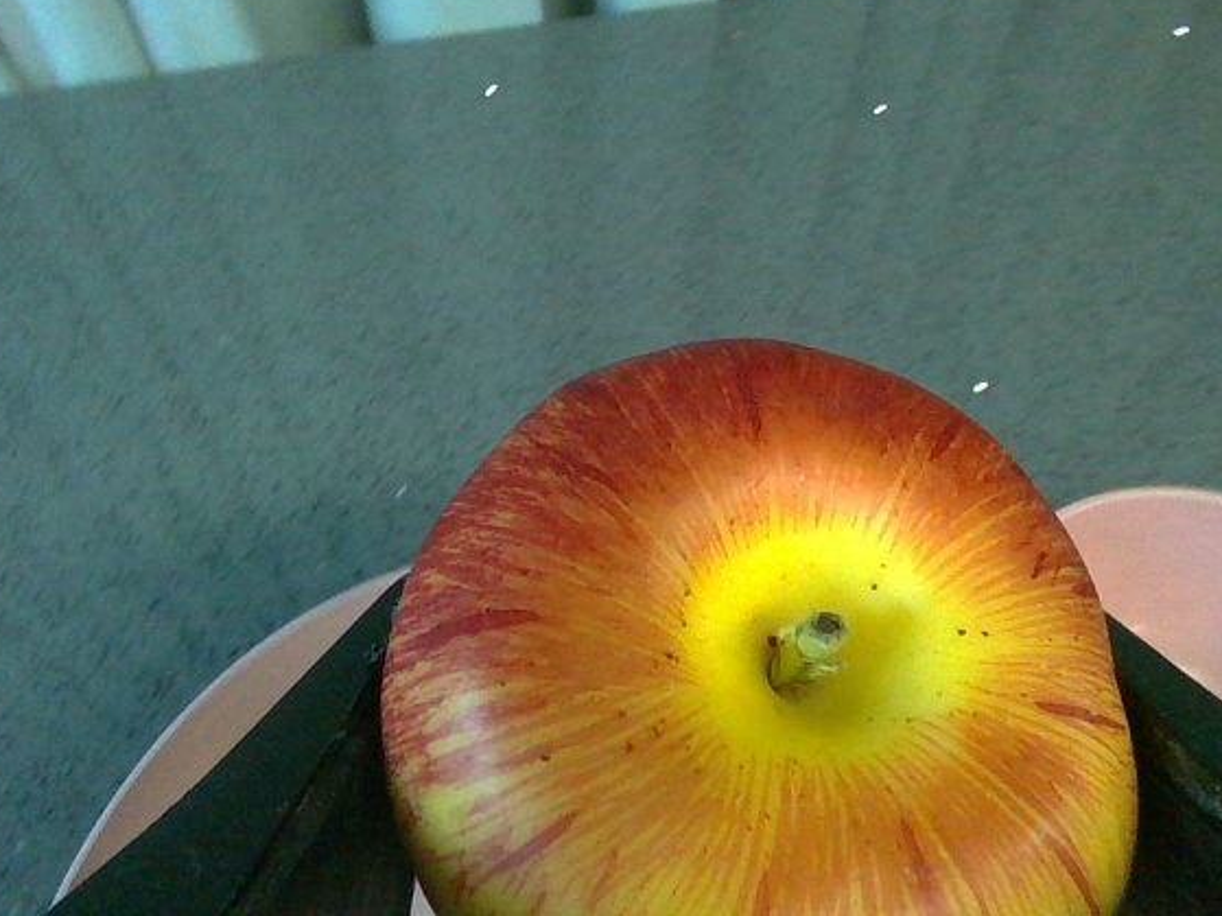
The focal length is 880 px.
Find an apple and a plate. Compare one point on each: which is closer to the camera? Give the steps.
Apple: at (750, 637), depth ≈ 7.3 cm
Plate: at (1216, 576), depth ≈ 22.9 cm
Depths: 7.3 < 22.9
Answer: apple
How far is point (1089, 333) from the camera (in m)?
0.34
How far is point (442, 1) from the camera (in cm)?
45.3
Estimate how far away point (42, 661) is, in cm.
23.4
